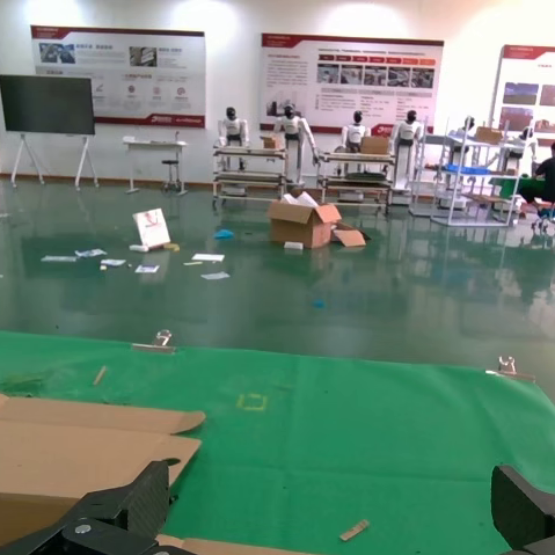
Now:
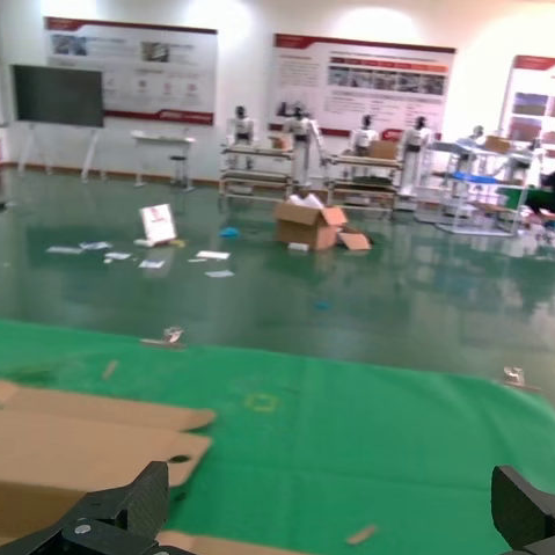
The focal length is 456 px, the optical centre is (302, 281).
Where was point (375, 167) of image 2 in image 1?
[369, 163]
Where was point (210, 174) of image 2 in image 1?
[203, 177]
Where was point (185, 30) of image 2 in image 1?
[172, 34]
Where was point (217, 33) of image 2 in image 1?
[204, 35]
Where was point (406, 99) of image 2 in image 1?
[396, 93]
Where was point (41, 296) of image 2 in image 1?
[37, 305]
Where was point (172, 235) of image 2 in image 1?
[167, 239]
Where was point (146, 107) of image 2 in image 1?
[136, 112]
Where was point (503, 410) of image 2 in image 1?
[497, 400]
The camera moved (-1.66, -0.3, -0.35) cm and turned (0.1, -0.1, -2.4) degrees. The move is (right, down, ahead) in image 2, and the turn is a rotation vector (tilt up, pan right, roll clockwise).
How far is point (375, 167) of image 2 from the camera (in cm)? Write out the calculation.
Same point in image 1: (369, 163)
Lens distortion: small
With the camera's turn undone = (369, 163) rotated by (-0.1, 0.1, 2.4) degrees = (375, 167)
Shift in x = 375 - 375 = 0 px, too small to triangulate
Depth ≈ 641.3 cm
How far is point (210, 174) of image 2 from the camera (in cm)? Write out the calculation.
Same point in image 1: (203, 177)
Lens distortion: small
With the camera's turn undone = (203, 177) rotated by (-0.1, 0.1, 2.4) degrees = (208, 174)
Shift in x = 208 - 210 = -2 px, too small to triangulate
Depth ≈ 737.9 cm
